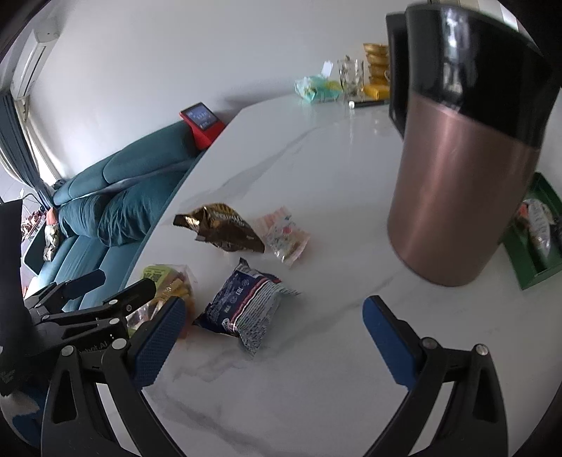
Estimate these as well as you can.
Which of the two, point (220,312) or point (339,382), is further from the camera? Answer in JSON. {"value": "point (220,312)"}
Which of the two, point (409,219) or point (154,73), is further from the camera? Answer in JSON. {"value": "point (154,73)"}
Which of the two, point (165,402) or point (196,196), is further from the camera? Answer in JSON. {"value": "point (196,196)"}
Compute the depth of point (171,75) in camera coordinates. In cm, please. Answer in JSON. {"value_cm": 74.6}
